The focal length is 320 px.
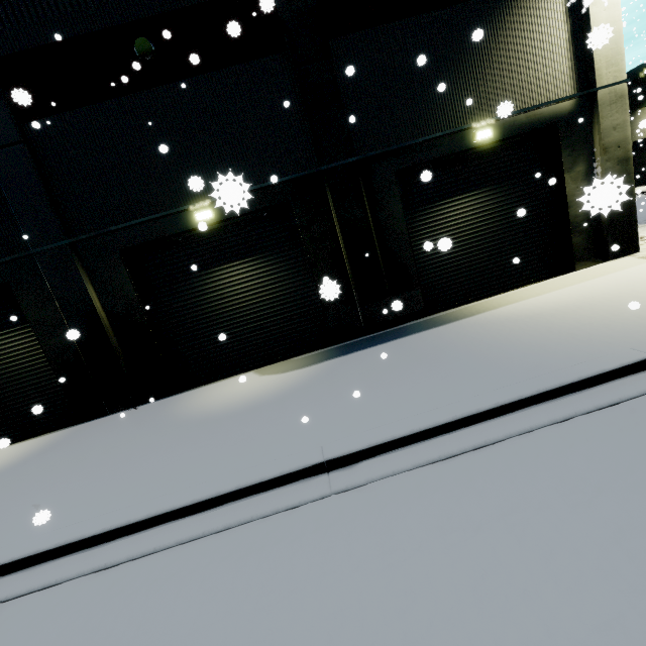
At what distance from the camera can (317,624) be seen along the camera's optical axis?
280 cm

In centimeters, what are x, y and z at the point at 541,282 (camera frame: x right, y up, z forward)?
(676, 126, 999)

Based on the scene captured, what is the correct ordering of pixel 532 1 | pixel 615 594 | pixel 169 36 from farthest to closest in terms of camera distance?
pixel 532 1 → pixel 169 36 → pixel 615 594

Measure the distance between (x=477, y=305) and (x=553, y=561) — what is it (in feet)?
25.3

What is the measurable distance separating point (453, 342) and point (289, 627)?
5973 millimetres

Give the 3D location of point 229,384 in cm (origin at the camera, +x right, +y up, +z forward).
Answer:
(-263, -172, 909)

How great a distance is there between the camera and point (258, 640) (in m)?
2.81

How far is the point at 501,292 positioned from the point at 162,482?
10.5 metres

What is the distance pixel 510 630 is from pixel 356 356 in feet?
19.9

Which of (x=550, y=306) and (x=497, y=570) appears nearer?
(x=497, y=570)

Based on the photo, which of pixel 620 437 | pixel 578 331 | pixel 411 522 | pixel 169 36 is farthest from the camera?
pixel 169 36

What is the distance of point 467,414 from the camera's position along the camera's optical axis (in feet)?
15.1

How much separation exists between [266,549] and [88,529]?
2776mm

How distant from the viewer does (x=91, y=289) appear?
890 cm

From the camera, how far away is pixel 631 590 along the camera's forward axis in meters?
2.41

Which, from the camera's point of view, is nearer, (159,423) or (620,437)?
(620,437)

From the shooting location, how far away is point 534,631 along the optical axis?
2348mm

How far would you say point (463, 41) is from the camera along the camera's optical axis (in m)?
8.70

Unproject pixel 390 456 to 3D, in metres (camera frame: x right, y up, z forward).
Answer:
(0.93, -1.86, 4.49)

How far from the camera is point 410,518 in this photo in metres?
3.54

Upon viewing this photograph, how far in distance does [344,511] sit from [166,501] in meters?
2.60

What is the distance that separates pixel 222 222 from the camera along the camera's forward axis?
938 centimetres

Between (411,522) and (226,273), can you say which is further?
(226,273)
